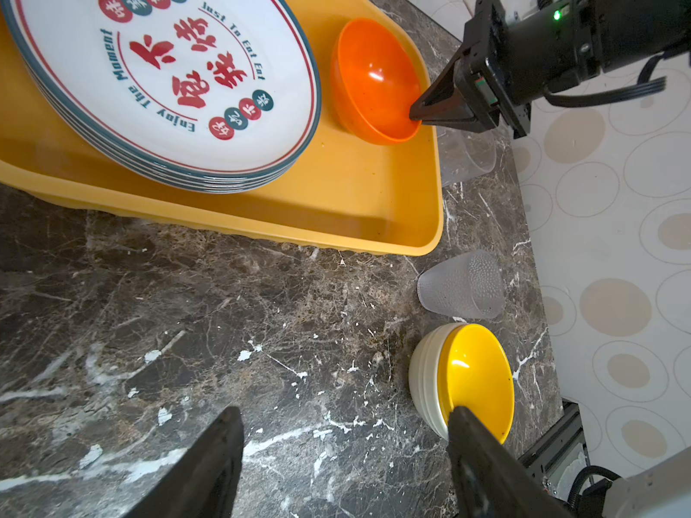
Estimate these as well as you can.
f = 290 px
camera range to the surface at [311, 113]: 10in
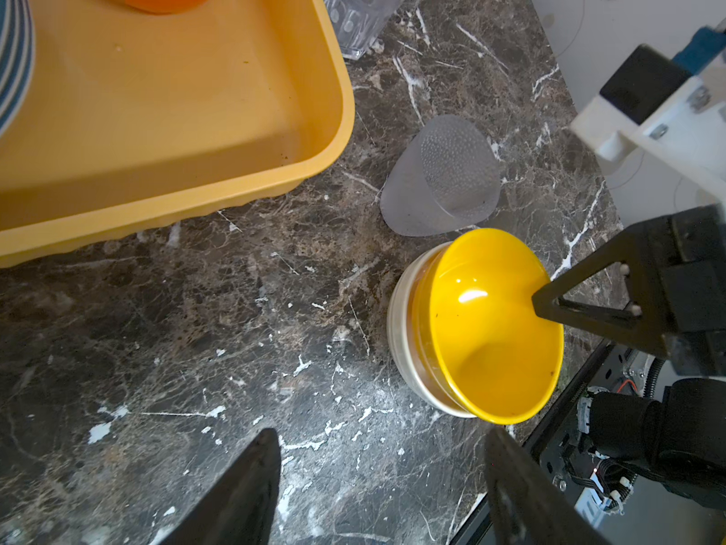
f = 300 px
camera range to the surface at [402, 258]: 11in
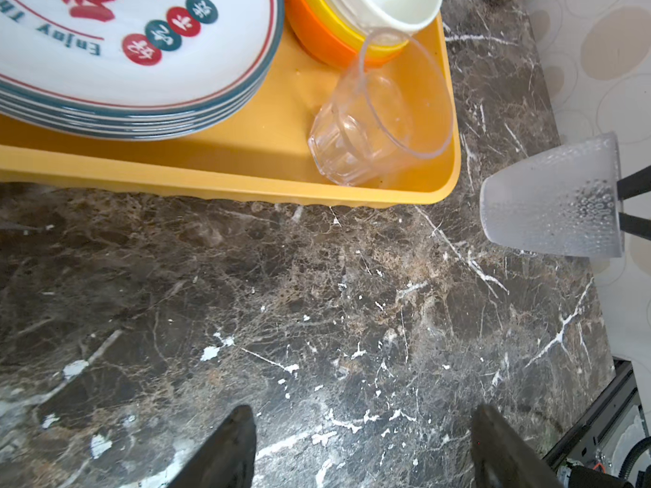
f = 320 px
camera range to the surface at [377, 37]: 8in
